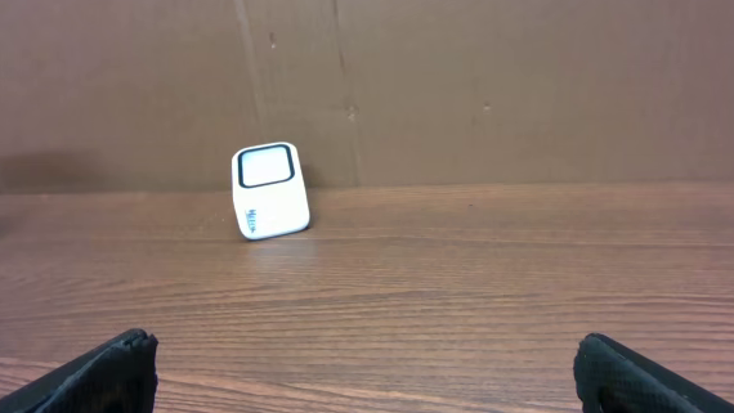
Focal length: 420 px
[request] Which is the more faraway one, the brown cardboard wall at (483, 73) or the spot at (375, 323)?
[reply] The brown cardboard wall at (483, 73) is the more distant one.
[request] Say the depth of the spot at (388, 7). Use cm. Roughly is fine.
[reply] Roughly 54 centimetres.
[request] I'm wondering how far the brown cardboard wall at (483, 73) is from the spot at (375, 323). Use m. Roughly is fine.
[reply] About 0.36 metres apart.
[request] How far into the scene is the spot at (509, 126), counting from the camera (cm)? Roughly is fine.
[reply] I'd say 57 centimetres.
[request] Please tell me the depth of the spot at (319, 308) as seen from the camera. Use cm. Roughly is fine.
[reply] I'd say 40 centimetres.
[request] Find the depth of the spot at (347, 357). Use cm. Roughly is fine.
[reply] It's roughly 34 centimetres from the lens.
